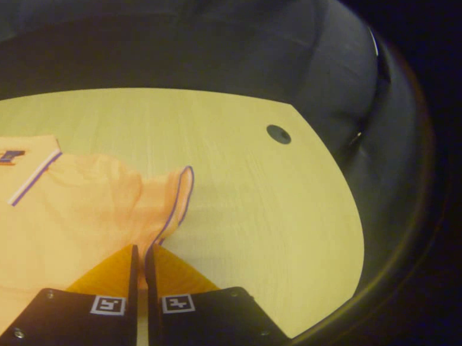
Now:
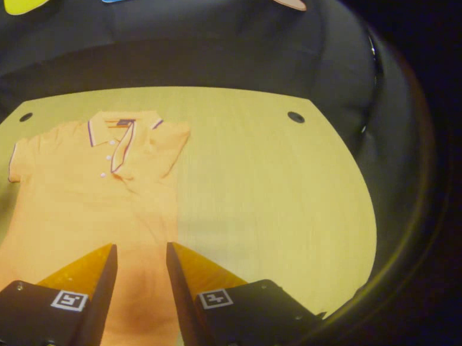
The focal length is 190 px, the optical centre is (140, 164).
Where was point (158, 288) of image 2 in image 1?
out of view
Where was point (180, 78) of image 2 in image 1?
[106, 77]
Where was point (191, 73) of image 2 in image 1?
[121, 69]
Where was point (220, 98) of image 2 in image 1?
[162, 106]
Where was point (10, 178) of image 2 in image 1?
out of view
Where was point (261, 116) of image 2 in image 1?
[226, 136]
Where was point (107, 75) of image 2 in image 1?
[12, 79]
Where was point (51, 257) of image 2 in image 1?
out of view
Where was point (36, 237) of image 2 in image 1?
out of view
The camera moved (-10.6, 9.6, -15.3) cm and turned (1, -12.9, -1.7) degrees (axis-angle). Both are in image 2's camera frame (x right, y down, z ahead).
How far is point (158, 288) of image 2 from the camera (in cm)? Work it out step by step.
Match in image 1: out of view, so can't triangulate
Depth ≈ 17.1 cm
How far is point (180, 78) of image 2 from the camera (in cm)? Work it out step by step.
Match in image 1: (106, 77)
Lens distortion: too large to triangulate
Depth ≈ 51.6 cm
